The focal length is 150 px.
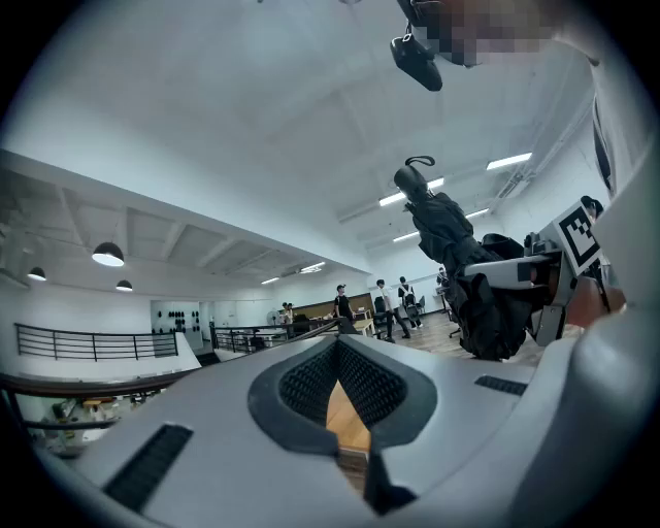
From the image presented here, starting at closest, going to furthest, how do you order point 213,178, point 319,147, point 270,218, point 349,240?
point 213,178 < point 270,218 < point 319,147 < point 349,240

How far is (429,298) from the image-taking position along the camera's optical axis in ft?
17.821

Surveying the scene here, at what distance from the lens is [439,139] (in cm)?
226.5

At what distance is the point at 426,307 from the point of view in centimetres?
543.6

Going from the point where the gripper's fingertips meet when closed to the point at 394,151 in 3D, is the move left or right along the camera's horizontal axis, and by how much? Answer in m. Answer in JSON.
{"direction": "right", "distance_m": 1.260}

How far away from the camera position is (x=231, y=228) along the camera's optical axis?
1.317 metres

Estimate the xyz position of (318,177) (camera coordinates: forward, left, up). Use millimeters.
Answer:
(3012, 258, 1746)

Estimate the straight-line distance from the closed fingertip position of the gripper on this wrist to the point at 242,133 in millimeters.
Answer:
2662

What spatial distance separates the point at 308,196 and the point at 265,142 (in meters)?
1.299

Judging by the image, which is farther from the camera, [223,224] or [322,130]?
[322,130]

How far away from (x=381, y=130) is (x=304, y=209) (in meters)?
1.985

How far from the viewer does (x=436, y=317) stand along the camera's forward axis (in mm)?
4747

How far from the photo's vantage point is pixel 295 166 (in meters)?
2.665

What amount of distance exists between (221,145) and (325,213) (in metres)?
2.554

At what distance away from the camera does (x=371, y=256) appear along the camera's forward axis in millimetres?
6368

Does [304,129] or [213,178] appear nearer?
[213,178]

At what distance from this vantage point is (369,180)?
3.280 m

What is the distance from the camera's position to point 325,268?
6.438m

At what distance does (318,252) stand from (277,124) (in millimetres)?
2185

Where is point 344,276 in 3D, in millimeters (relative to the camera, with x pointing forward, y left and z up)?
(6260, -588, -639)

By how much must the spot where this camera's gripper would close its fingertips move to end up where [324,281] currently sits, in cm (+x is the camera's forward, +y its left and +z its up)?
(623.7, 26.2, -76.5)

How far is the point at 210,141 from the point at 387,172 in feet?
10.751

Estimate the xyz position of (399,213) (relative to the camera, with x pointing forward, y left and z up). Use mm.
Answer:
(4649, -2226, 1526)

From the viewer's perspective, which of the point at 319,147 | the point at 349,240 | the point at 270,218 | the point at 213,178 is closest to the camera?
the point at 213,178

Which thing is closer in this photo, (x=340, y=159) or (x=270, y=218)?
(x=270, y=218)

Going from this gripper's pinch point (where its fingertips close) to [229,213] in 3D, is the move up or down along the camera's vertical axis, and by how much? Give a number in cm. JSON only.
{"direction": "up", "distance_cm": 49.7}

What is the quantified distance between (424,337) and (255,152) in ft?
16.674
